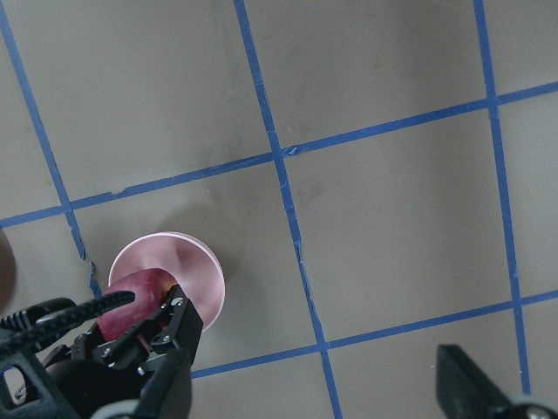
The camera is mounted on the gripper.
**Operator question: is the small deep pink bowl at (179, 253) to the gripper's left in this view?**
yep

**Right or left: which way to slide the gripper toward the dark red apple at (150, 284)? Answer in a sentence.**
Relative to my fingers, the dark red apple at (150, 284) is on my left.

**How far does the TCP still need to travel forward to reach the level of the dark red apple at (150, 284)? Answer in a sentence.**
The forward distance from the fingertips along the gripper's axis to the dark red apple at (150, 284) is 192 millimetres.

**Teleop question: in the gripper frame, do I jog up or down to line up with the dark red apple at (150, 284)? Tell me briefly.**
Move down.

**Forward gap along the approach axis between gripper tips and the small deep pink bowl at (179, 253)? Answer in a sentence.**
The axial distance from the jaws to the small deep pink bowl at (179, 253) is 294 millimetres.

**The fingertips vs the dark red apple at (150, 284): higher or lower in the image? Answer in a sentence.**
The fingertips are lower in the image.

